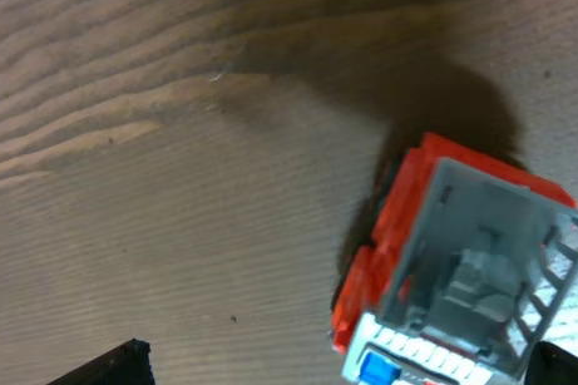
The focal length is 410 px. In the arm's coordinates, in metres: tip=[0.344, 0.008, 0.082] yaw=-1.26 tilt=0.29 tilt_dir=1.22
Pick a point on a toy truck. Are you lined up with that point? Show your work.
Toy truck: at (468, 258)
Where the gripper would land: (371, 258)
Gap right in the image ≈ 0.031 m
Gap up in the image ≈ 0.019 m
Image right, in the arm's axes = (cos(yaw), sin(yaw)) = (cos(-1.26), sin(-1.26)) = (0.306, -0.952)
Image up, in the arm's axes = (-sin(yaw), cos(yaw)) = (0.952, 0.306)
Move = gap right * image right + gap up * image up = 0.031 * (0.306, -0.952) + 0.019 * (0.952, 0.306) = (0.028, -0.024) m
Target = tip + move = (0.344, 0.008) + (0.028, -0.024) = (0.372, -0.016) m
Distance to move = sqrt(0.028^2 + (-0.024)^2) = 0.037 m
Lined up (within 0.02 m)? 0.037 >= 0.02, so no
